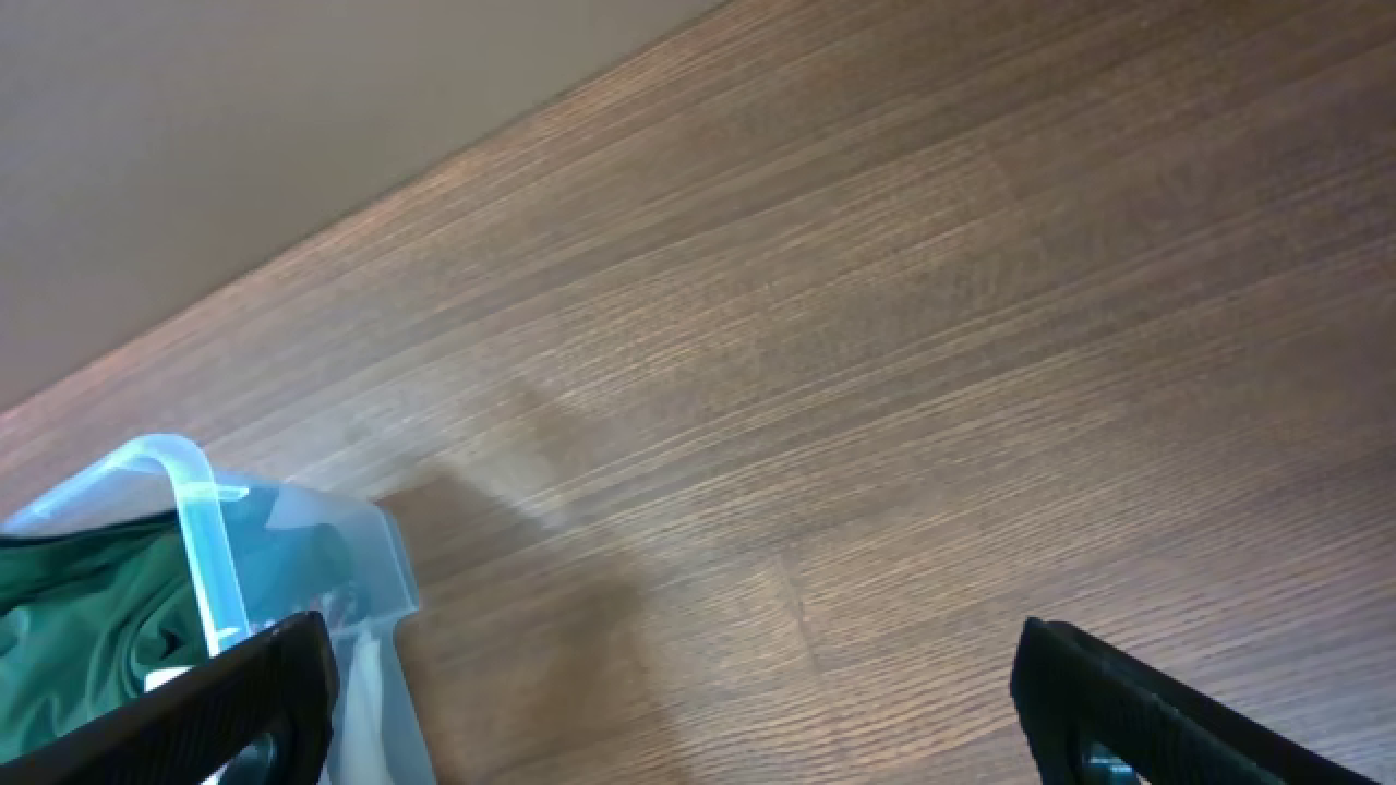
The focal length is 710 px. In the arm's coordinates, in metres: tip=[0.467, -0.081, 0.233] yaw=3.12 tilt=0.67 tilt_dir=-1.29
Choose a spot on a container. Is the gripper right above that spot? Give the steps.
Container: pixel (208, 513)
Where the gripper would land: (815, 573)
Offset right in the picture ≈ -0.142 m
Offset up in the picture ≈ 0.020 m
Picture right, in the arm's axes = (cos(yaw), sin(yaw)) = (cos(3.12), sin(3.12)) = (-1.000, 0.022)
Picture up, in the arm's axes = (-sin(yaw), cos(yaw)) = (-0.022, -1.000)
Move = offset right × picture right + offset up × picture up = -0.142 × (-1.000, 0.022) + 0.020 × (-0.022, -1.000) = (0.142, -0.023) m
New position = tip + move = (0.467, -0.081) + (0.142, -0.023) = (0.609, -0.104) m
Length of the move = √(0.142² + (-0.023)²) = 0.144 m
Lined up (within 0.02 m)? 0.144 ≥ 0.02, so no
